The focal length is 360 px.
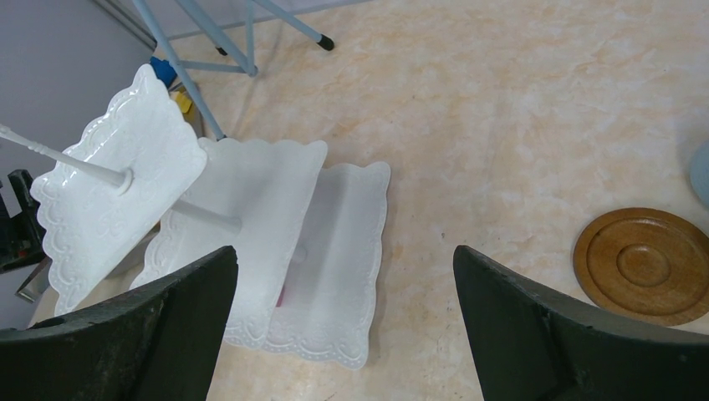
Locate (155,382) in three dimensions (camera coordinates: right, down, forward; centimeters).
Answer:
(-4.8, 4.3, 8.6)

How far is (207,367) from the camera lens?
0.117 m

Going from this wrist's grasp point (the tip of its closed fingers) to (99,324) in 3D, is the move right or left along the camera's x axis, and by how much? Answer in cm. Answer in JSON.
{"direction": "left", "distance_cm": 4.6}

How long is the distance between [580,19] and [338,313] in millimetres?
474

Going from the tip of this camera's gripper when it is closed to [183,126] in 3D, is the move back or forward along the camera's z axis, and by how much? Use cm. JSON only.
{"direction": "forward", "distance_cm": 10.0}

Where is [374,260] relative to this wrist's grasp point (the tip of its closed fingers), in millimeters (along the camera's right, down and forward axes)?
(27, 47, 276)

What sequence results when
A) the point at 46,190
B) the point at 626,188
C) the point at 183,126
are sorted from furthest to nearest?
the point at 626,188
the point at 46,190
the point at 183,126

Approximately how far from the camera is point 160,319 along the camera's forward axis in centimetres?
8.8

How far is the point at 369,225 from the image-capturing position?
45.1 cm

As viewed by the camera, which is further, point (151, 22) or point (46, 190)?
point (151, 22)

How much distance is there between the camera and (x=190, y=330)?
0.104 meters

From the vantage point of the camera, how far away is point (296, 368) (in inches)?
16.97

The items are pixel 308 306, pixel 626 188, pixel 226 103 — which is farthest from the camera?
pixel 226 103

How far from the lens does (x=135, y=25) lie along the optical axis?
83.4 cm

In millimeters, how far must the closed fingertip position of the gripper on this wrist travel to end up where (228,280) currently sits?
46

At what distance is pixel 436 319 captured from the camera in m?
0.390

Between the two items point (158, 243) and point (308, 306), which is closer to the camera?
point (158, 243)

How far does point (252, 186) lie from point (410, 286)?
8.18 inches

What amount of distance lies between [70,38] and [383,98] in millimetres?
687

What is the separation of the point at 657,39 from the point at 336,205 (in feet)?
1.377

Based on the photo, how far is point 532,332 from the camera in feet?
0.281

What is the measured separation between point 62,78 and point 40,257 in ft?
1.515

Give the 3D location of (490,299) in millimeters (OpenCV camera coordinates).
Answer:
(41, 30, 110)

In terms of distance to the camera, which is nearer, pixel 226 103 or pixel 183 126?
pixel 183 126

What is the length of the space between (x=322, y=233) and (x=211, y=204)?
0.479 ft

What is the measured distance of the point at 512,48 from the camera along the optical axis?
472 millimetres

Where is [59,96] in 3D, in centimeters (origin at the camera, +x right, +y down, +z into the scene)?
(-59.9, -21.6, 72.4)
